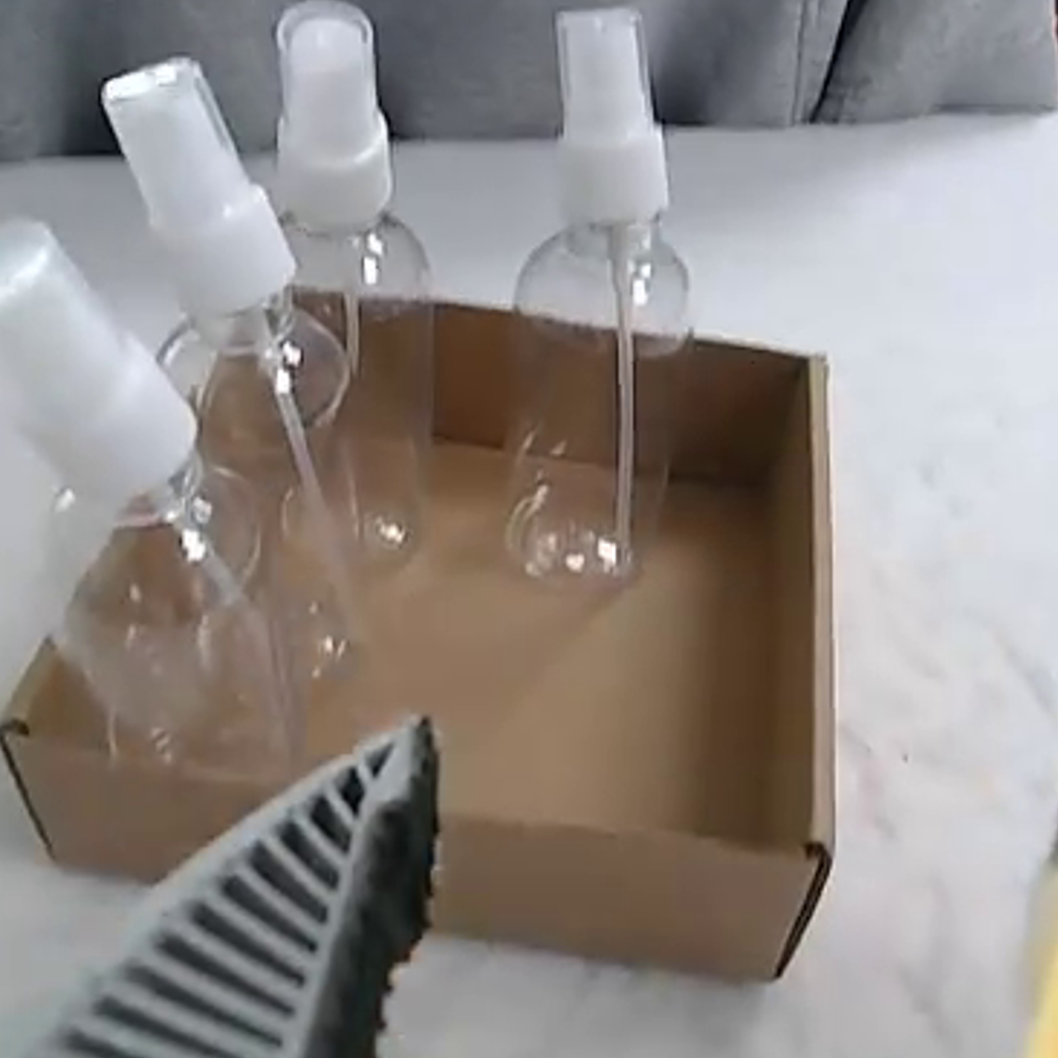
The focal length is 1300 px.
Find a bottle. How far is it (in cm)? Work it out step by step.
Pixel: (605, 290)
Edges: (515, 294), (689, 301)
Apparent size = sqrt((689 - 515)^2 + (301 - 294)^2) = 174 px
Physical size ≈ 4.2 cm
Depth = focal length * physical size / apparent size = 1300 * 4.2 / 174 = 31.4 cm
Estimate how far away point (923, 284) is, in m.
0.451
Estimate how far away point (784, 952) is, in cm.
26.8
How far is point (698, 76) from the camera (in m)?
0.516
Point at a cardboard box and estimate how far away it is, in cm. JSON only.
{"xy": [637, 738], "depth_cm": 32.3}
